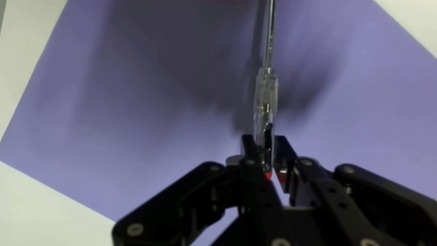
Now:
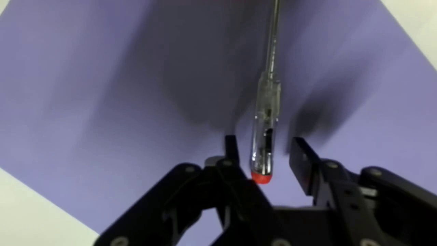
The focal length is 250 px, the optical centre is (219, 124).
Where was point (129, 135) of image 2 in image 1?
[160, 146]
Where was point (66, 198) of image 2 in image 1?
[110, 208]
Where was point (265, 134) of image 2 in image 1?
moved
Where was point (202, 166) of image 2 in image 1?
[224, 165]
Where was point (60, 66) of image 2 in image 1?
[93, 94]
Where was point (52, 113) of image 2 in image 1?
[90, 136]
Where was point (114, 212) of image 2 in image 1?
hidden
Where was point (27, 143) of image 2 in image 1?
[72, 164]
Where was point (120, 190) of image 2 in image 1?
hidden
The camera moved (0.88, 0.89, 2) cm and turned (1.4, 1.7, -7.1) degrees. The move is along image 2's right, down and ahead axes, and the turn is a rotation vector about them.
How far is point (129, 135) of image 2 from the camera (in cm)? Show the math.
Same point in image 1: (160, 146)
Lens distortion: small
Corrected for the turn = (160, 146) rotated by (-1.4, -1.7, 7.1) degrees = (149, 144)
Disparity in x = 149 - 129 = 20 px
Pixels from centre = 149 - 219 = -70 px
Depth = (focal length * move right - pixels from centre * move ahead) / disparity = (250 * 0.88 - (-70) * 2) / 20 = (220 - (-140)) / 20 = 360 / 20 = 18.0 cm
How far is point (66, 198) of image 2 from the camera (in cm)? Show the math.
Same point in image 1: (110, 208)
Lens distortion: small
Corrected for the turn = (110, 208) rotated by (-1.4, -1.7, 7.1) degrees = (90, 201)
Disparity in x = 90 - 66 = 24 px
Pixels from centre = 90 - 219 = -129 px
Depth = (focal length * move right - pixels from centre * move ahead) / disparity = (250 * 0.88 - (-129) * 2) / 24 = (220 - (-258)) / 24 = 478 / 24 = 19.9 cm
